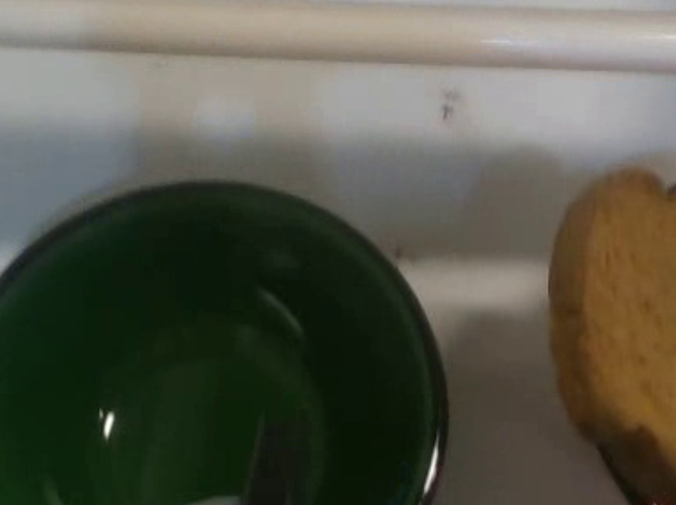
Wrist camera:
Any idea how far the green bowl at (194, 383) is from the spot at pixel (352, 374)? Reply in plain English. About 5.9 cm.
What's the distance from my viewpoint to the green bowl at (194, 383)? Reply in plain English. Close to 39.0 cm.
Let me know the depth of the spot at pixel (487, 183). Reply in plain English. About 43.5 cm from the camera.
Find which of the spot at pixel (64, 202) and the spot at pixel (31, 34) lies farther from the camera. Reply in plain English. The spot at pixel (64, 202), I'd say.
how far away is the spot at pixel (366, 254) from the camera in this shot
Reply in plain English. 36.1 cm from the camera.
